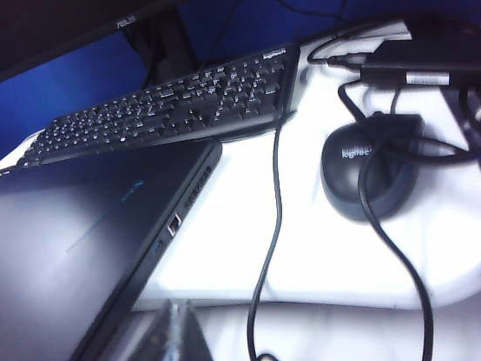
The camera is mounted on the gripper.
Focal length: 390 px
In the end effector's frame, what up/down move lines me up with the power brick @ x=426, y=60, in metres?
down by 0.031

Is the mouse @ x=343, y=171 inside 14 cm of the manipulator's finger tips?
no

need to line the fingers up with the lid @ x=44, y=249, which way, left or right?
left

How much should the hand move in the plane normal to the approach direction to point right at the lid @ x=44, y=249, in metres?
left by 0.138, down by 0.164

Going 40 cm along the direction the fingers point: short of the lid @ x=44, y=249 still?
no

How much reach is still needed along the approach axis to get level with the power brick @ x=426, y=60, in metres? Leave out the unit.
0.274

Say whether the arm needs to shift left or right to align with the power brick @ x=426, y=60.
right

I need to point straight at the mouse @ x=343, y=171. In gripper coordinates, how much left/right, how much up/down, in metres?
right by 0.088, down by 0.061

